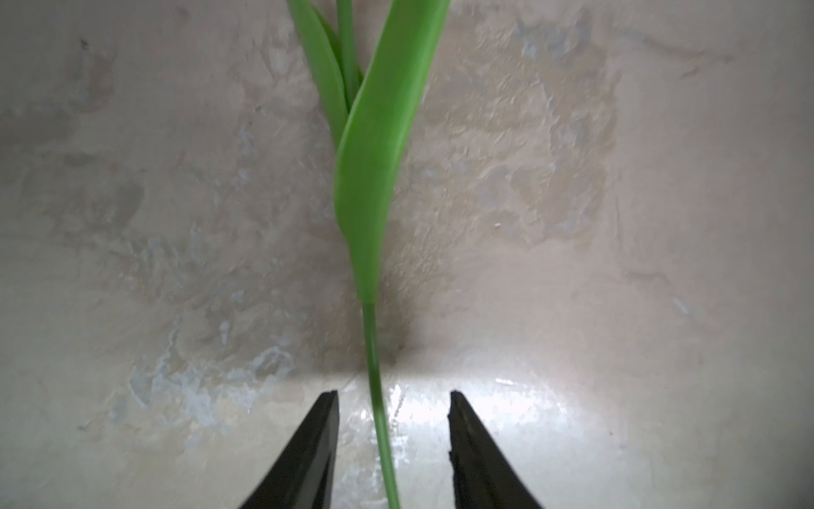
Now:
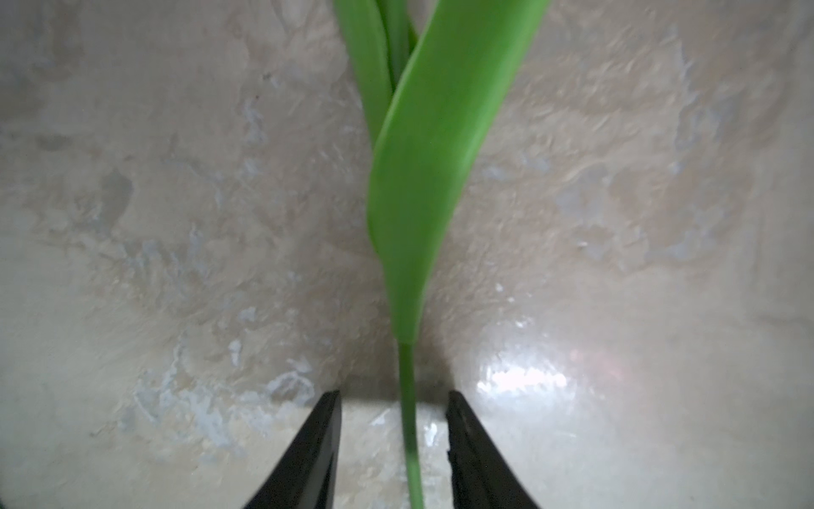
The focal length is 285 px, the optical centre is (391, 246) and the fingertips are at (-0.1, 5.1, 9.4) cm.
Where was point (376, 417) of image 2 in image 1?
[348, 383]
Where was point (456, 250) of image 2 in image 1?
[405, 233]
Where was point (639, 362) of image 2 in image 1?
[552, 315]
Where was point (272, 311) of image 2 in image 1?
[258, 293]
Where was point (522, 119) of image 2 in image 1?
[445, 135]
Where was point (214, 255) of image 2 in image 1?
[210, 247]
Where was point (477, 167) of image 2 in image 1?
[416, 170]
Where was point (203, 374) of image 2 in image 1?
[195, 356]
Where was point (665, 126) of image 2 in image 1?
[542, 139]
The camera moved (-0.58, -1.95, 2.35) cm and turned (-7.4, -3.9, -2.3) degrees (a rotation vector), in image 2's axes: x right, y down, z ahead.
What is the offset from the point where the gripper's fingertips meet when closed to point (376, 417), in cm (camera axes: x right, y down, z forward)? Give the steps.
Same point in image 1: (348, 383)
Lens distortion: small
Without the rotation = (348, 383) rotated by (7.4, 3.9, 2.3) degrees = (365, 338)
Disparity in y = 338 − 417 = -79 px
Pixels from centre = 338 − 246 = 92 px
Depth = (focal length × move down − pixels from centre × move ahead) ÷ disparity = (285 × (-1.95) − 92 × 2.35) ÷ (-79) = (-555.75 − 216.2) ÷ (-79) = -771.95 ÷ (-79) = 9.8 cm
Right of the camera ≈ -0.5 cm
Down from the camera ≈ 5.5 cm
Offset = (right, down, depth) − fingertips = (-0.5, 5.5, 9.8) − (-0.1, 5.1, 9.4) = (-0.4, 0.4, 0.4) cm
Between the fingers? yes
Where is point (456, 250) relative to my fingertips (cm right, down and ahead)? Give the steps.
Same point in image 1: (405, 233)
Lens distortion: small
Without the rotation = (405, 233) rotated by (7.4, 3.9, 2.3) degrees = (426, 196)
Disparity in y = 196 − 250 = -54 px
Pixels from centre = 196 − 246 = -50 px
Depth = (focal length × move down − pixels from centre × move ahead) ÷ disparity = (285 × (-1.95) − (-50) × 2.35) ÷ (-54) = (-555.75 − (-117.5)) ÷ (-54) = -438.25 ÷ (-54) = 8.1 cm
Right of the camera = (x − centre x) × depth ÷ focal length = (456 − 391) × 8.1 ÷ 285 = 1.8 cm
Down from the camera = (y − centre y) × depth ÷ focal length = (250 − 246) × 8.1 ÷ 285 = 0.1 cm
Offset = (right, down, depth) − fingertips = (1.8, 0.1, 8.1) − (-0.1, 5.1, 9.4) = (1.9, -5.0, -1.3) cm
Between the fingers? no
